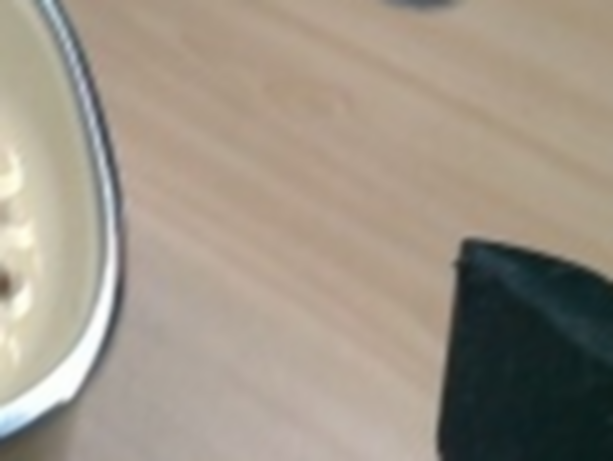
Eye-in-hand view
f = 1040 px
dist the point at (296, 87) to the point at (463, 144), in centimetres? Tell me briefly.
Straight line: 6.4 centimeters.
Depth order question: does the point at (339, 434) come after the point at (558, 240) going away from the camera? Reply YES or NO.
NO
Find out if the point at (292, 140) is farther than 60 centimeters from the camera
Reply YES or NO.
NO
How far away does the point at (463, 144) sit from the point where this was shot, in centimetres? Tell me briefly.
Roughly 40.3 centimeters from the viewpoint.
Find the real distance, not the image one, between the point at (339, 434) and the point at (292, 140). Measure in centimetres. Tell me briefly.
11.8 centimeters
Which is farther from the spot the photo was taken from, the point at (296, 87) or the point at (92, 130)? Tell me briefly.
The point at (296, 87) is deeper.
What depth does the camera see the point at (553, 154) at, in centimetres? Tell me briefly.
The point at (553, 154) sits about 40.9 centimeters away.
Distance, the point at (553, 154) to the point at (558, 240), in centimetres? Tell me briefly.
~4.0 centimeters
